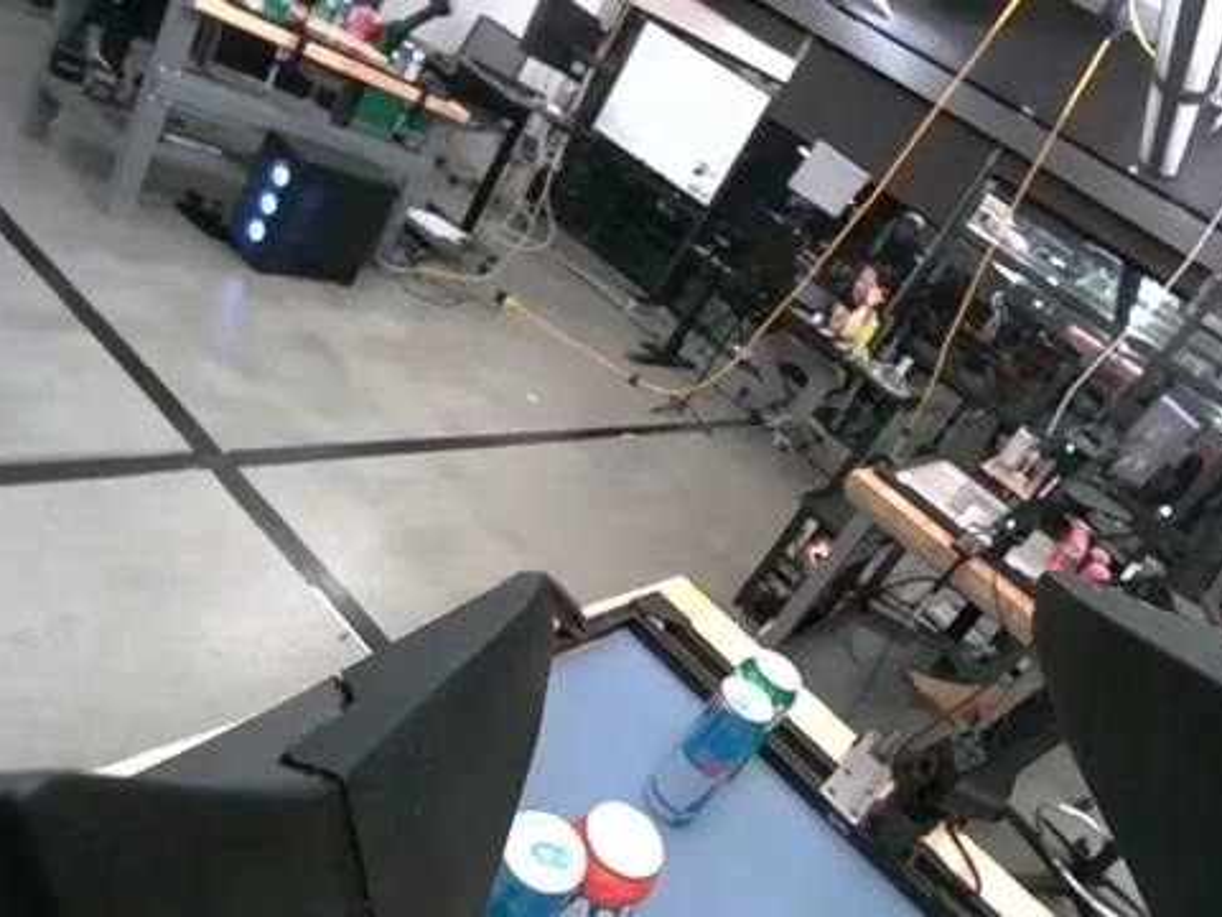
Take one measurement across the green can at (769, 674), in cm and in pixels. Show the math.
Real span ≈ 5.8 cm
Opposite edges: (754, 655), (792, 703)
Span in the image = √((792 - 754)² + (703 - 655)²) = 61 px
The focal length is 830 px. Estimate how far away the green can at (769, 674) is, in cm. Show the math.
Distance from the camera = focal length × real span / span in the image = 830 × 5.8 / 61 = 78.9 cm
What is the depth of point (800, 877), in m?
0.771
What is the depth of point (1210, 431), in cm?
321.4
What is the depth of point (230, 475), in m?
2.074
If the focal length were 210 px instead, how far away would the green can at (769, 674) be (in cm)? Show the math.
Distance from the camera = focal length × real span / span in the image = 210 × 5.8 / 61 = 20.0 cm
